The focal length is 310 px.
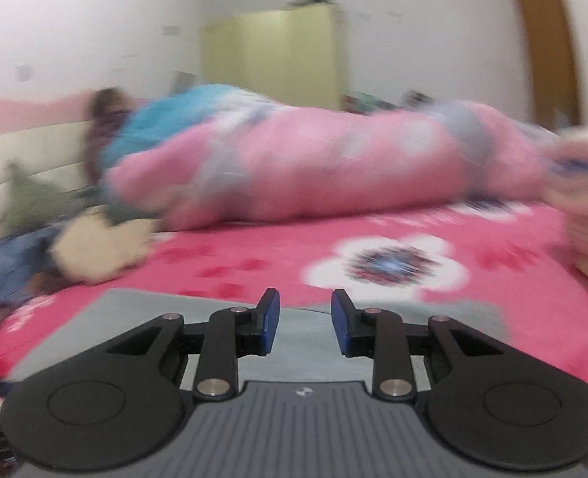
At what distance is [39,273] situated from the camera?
0.46 meters

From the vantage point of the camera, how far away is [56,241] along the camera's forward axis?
0.49m

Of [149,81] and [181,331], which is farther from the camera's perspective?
[149,81]

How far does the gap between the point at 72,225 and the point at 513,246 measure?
34.20 inches

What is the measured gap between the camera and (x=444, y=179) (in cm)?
65.4

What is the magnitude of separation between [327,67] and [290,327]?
2142mm

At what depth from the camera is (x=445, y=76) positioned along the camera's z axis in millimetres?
2021

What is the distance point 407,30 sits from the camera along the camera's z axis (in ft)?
6.48

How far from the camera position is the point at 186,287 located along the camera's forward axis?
46.1 cm

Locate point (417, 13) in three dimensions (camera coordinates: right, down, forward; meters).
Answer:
(0.989, -1.828, 1.886)

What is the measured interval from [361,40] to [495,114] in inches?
77.20

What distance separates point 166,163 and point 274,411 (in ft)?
2.37

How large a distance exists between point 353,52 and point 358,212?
6.955 ft

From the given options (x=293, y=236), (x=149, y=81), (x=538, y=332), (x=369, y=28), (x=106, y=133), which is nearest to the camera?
(x=538, y=332)

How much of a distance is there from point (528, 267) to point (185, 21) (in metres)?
2.53

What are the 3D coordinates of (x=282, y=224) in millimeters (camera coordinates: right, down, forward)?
(-25, -31, 691)

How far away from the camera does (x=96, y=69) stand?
48.26 inches

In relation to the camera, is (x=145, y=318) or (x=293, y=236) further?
(x=293, y=236)

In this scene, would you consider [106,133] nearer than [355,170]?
No

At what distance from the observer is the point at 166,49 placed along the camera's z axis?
5.641 feet

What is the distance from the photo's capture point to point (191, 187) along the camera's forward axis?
2.251 ft

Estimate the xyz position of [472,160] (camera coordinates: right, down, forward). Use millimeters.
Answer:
(427, -187, 640)

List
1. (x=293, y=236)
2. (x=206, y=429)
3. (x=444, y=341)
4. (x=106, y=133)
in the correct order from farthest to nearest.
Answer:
(x=106, y=133)
(x=293, y=236)
(x=444, y=341)
(x=206, y=429)
